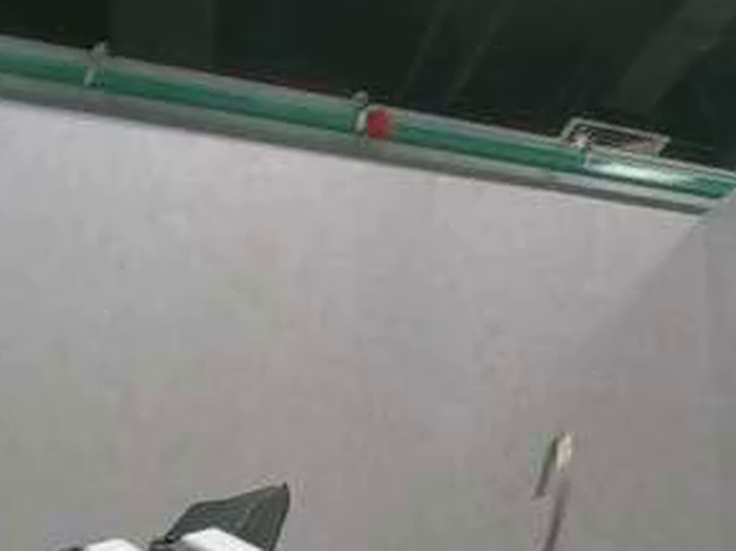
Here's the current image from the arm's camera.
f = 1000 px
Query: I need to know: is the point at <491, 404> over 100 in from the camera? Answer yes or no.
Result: no
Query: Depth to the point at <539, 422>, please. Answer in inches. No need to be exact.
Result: approx. 77 in
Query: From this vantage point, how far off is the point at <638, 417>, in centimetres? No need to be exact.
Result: approx. 202 cm
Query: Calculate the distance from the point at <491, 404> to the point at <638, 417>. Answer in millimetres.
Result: approx. 323 mm
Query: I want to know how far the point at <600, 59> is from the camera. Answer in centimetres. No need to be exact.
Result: approx. 495 cm
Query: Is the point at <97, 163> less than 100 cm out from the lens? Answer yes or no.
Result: no
